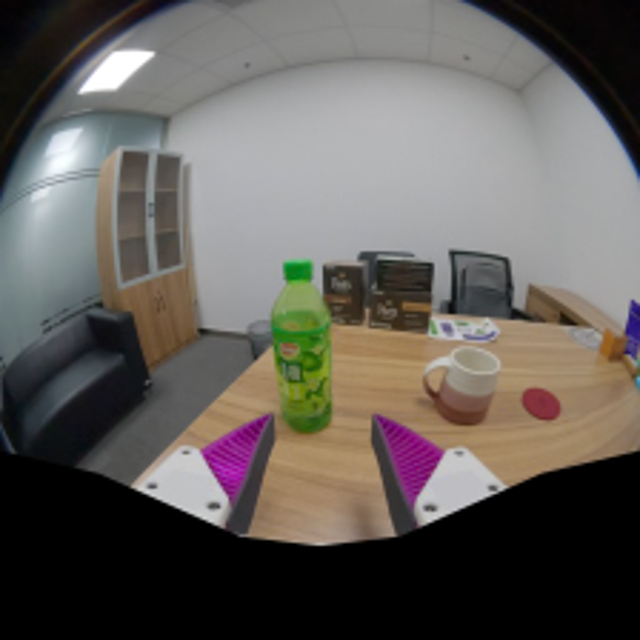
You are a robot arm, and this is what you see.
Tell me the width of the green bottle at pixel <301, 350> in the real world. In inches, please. About 2.1 in.
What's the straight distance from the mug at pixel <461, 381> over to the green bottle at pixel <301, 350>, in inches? About 7.3 in.
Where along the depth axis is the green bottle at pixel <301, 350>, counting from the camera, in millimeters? About 238 mm.
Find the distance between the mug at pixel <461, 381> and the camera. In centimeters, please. About 24.9 cm.
